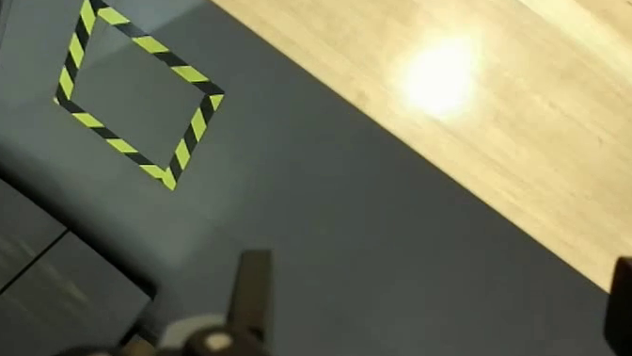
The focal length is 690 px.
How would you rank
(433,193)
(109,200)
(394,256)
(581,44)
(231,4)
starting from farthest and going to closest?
1. (109,200)
2. (394,256)
3. (433,193)
4. (231,4)
5. (581,44)

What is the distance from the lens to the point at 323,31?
0.648m

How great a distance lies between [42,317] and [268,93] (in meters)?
1.056

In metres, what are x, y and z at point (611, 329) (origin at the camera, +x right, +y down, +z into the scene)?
(0.070, 0.036, 0.160)

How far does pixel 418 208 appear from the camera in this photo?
6.299 ft

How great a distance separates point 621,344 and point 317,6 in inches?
20.63

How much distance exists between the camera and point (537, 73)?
1.950 feet

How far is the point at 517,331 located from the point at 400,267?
1.292 feet

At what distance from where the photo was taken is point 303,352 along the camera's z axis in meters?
2.427

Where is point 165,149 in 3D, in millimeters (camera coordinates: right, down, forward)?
(-468, -88, 2148)

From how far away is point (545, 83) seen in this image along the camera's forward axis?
596 millimetres

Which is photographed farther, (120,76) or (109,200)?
(109,200)

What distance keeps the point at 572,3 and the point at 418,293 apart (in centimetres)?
161.1

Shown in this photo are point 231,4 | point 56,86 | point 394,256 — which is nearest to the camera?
point 231,4

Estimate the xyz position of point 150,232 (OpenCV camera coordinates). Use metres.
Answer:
(-0.570, 0.188, 2.380)

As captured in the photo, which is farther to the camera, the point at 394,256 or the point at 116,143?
the point at 116,143

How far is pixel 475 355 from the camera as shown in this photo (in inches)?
84.03

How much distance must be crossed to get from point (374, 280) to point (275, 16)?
1.551 m

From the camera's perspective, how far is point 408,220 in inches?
77.06

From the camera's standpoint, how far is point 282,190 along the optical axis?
6.781 feet

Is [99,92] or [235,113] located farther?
[99,92]

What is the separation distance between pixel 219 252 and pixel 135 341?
66.1 cm

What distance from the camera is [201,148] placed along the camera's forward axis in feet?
6.872
